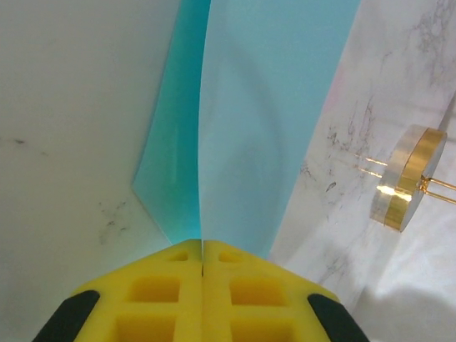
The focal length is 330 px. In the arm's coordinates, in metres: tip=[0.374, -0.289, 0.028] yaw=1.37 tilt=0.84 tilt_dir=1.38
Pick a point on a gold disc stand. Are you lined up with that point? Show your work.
Gold disc stand: at (408, 177)
Spot straight below the gripper: (168, 233)
Offset right in the image: about 0.384 m
Offset up in the image: about -0.150 m, after correcting for the viewing angle (in raw pixels, the point is above the landing spot)
Image right, in the arm's axes = (cos(yaw), sin(yaw)) = (cos(1.37), sin(1.37)) = (0.199, 0.980)
Image up, in the arm's axes = (-sin(yaw), cos(yaw)) = (-0.980, 0.199)
Move = offset right * image right + offset up * image up = 0.384 * (0.199, 0.980) + (-0.150) * (-0.980, 0.199) = (0.223, 0.346) m
Goal = tip + move = (0.374, -0.289) + (0.223, 0.346) = (0.597, 0.057) m
Distance to move = sqrt(0.223^2 + 0.346^2) = 0.412 m
Lined up (within 0.02 m)? 0.412 >= 0.02, so no
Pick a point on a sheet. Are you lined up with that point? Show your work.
Sheet: at (276, 82)
Spot straight below the gripper: (168, 233)
Offset right in the image: about 0.054 m
Offset up in the image: about 0.039 m
Image right, in the arm's axes = (cos(yaw), sin(yaw)) = (cos(1.37), sin(1.37)) = (0.199, 0.980)
Image up, in the arm's axes = (-sin(yaw), cos(yaw)) = (-0.980, 0.199)
Move = offset right * image right + offset up * image up = 0.054 * (0.199, 0.980) + 0.039 * (-0.980, 0.199) = (-0.027, 0.061) m
Goal = tip + move = (0.374, -0.289) + (-0.027, 0.061) = (0.347, -0.228) m
Distance to move = sqrt((-0.027)^2 + 0.061^2) = 0.067 m
Lined up (within 0.02 m)? 0.067 >= 0.02, so no
